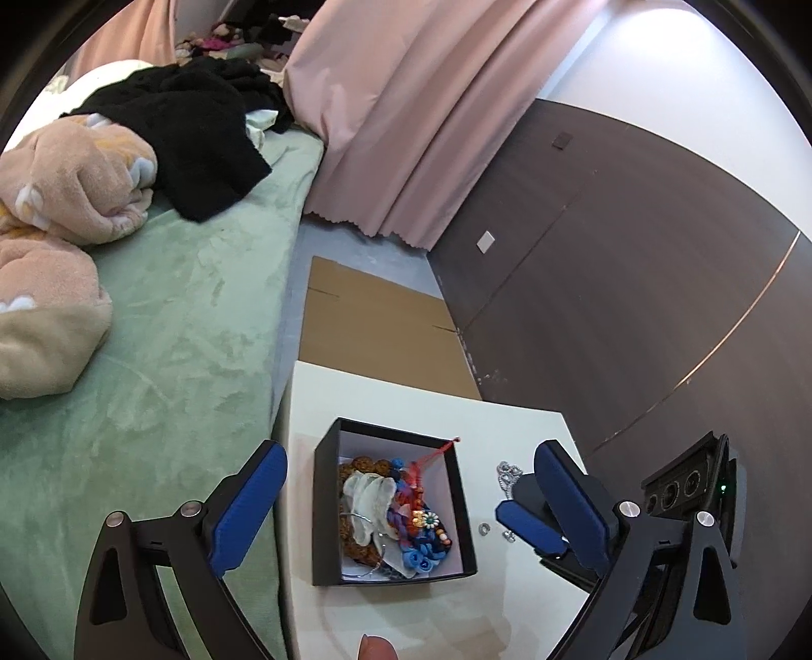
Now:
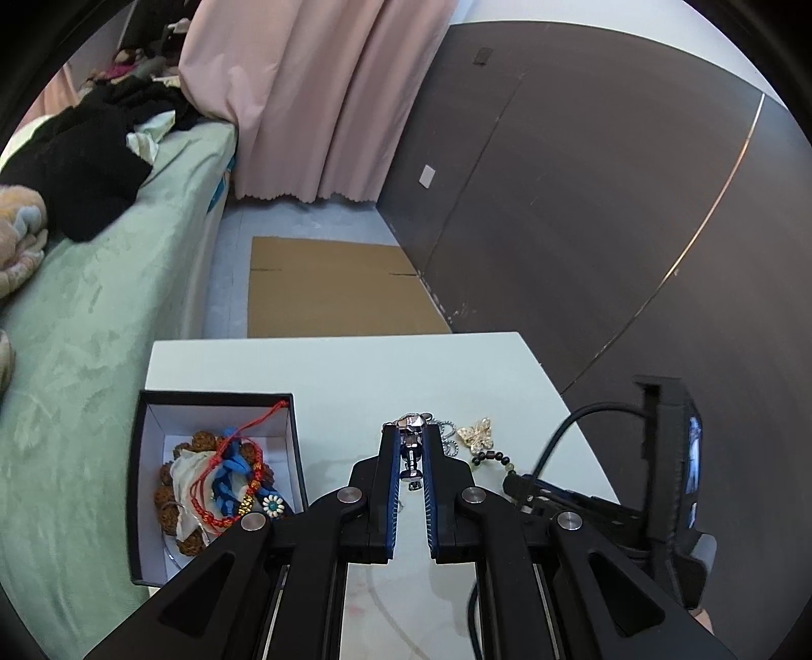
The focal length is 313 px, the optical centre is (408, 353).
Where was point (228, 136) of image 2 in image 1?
[319, 154]
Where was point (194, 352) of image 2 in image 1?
[336, 381]
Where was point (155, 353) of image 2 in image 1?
[299, 373]
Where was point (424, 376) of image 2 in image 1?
[502, 438]
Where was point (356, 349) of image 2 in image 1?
[458, 407]
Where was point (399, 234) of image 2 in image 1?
[445, 288]
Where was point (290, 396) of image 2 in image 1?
[453, 442]
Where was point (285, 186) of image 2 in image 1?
[352, 215]
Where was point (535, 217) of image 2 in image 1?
[579, 309]
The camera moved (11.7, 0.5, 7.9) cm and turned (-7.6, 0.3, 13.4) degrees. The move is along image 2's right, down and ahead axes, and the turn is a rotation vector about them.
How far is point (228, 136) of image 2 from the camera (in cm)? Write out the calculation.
Match in image 1: (319, 154)
Lens distortion: too large to triangulate
Estimated depth: about 69.6 cm
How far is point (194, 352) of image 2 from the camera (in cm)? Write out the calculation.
Match in image 1: (336, 381)
Lens distortion: too large to triangulate
Estimated depth: about 22.4 cm
